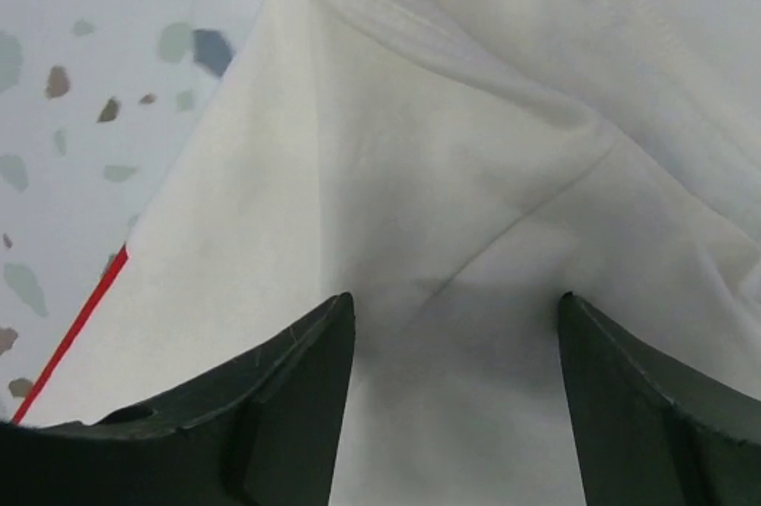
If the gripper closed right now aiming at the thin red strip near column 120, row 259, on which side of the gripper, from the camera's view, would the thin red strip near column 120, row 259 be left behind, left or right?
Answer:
left
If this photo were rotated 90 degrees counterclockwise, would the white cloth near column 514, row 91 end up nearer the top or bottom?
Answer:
top
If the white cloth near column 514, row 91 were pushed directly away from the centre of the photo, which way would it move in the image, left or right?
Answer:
right
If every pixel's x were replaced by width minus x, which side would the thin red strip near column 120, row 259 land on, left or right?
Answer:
right
